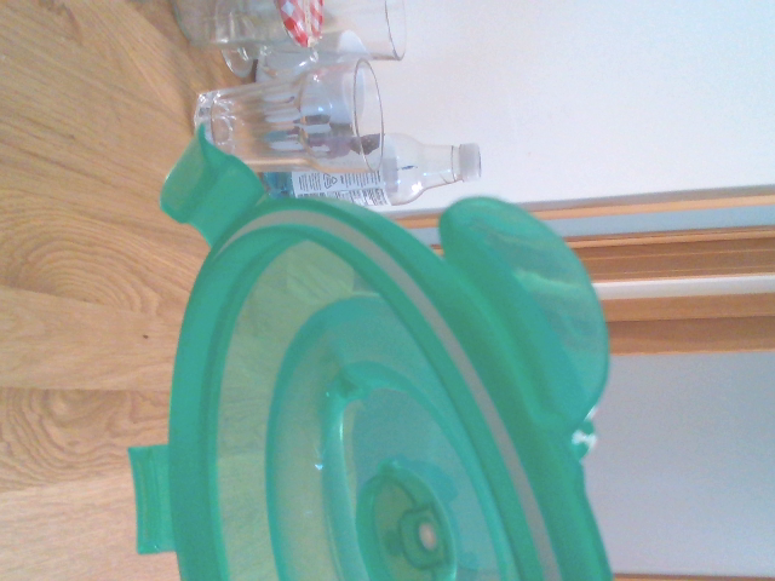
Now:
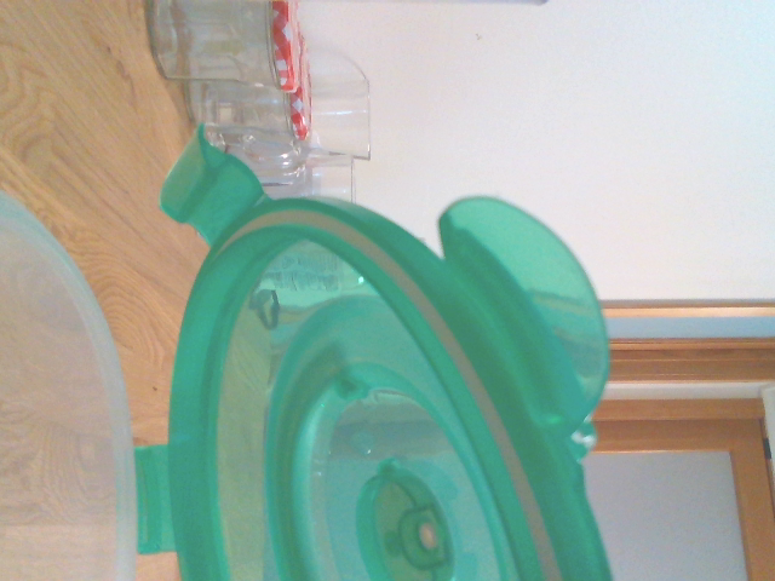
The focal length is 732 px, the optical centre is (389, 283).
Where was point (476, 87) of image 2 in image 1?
out of view
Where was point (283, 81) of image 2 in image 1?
out of view
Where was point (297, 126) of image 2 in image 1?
[293, 33]
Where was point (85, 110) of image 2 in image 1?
out of view
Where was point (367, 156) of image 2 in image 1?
[396, 57]
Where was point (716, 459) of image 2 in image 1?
out of view
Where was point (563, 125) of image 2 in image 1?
out of view
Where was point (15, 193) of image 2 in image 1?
out of view
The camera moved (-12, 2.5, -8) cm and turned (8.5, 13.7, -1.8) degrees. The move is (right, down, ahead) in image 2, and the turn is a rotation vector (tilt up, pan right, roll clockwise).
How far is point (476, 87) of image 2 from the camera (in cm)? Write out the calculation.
In image 1: out of view, so can't triangulate
Estimated depth ≈ 72.6 cm
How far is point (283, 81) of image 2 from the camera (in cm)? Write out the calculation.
In image 1: out of view, so can't triangulate
Estimated depth ≈ 53.1 cm
